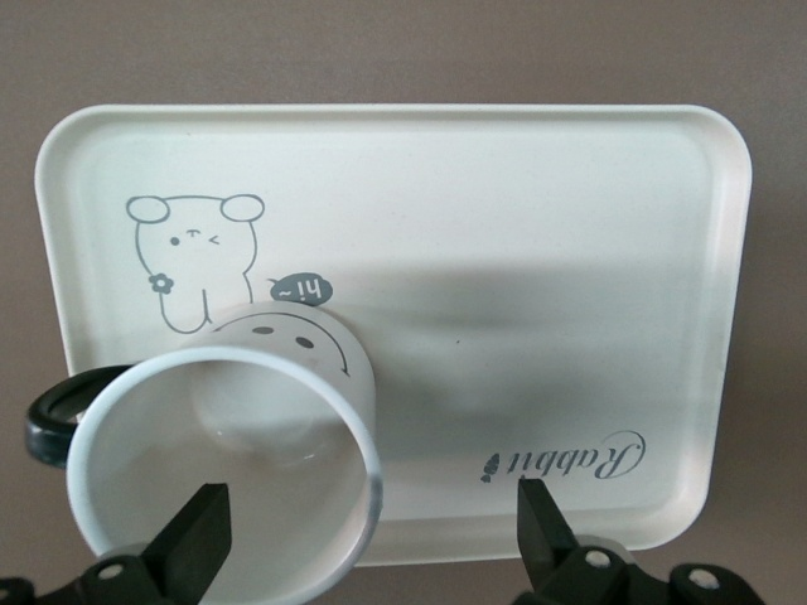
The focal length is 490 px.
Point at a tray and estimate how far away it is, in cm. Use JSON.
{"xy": [527, 264], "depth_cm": 22.9}
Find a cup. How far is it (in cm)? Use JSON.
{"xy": [259, 409], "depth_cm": 23.4}
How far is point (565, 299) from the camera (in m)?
0.234
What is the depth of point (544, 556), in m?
0.120
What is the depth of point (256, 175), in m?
0.214
